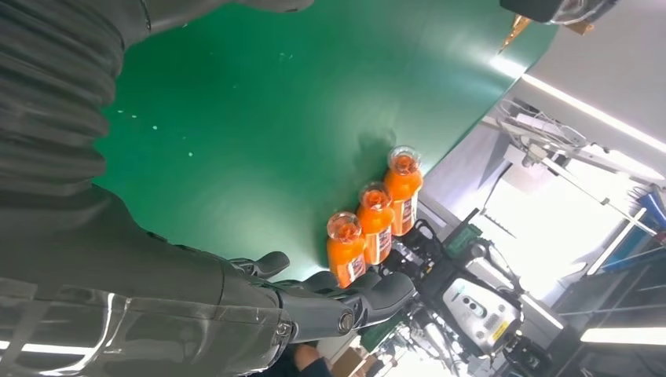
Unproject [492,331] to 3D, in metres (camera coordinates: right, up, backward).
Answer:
(0.586, -0.507, -1.228)

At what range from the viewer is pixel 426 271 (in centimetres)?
139.7

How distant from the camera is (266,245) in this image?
0.397 m

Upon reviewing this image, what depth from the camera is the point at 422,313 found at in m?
1.348

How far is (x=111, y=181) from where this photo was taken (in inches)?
8.11

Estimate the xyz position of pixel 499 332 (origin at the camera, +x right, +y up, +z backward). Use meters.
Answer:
(0.613, -0.508, -1.222)

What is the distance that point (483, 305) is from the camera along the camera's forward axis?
1263mm

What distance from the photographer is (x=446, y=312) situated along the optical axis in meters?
1.294

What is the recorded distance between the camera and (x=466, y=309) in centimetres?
127.5

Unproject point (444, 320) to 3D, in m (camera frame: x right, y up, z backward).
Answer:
(0.435, -0.488, -1.295)

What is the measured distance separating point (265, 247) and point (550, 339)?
3742mm

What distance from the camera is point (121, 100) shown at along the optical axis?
18.1cm

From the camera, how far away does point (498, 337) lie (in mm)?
1220

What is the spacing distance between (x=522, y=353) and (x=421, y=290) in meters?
0.420
